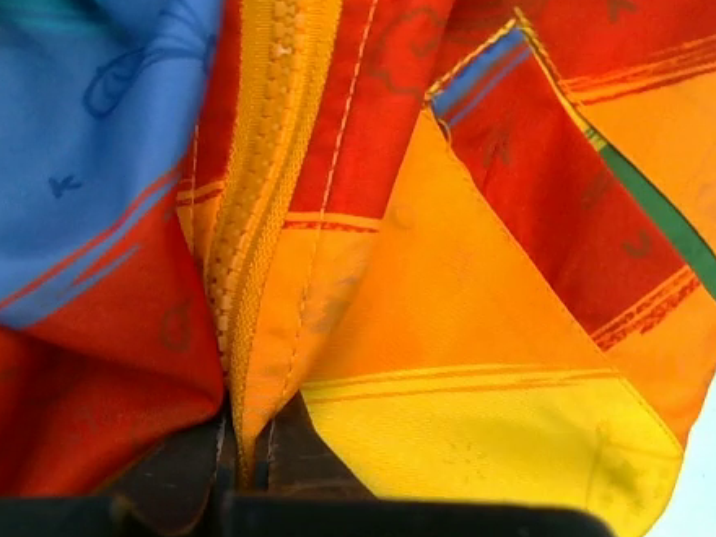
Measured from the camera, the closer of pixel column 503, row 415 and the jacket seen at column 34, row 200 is the jacket seen at column 34, row 200.
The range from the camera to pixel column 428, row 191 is 0.138 m.
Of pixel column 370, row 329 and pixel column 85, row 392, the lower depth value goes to pixel column 85, row 392.
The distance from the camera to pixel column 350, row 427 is 0.132 m.
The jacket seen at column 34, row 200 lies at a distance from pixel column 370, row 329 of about 0.071 m.
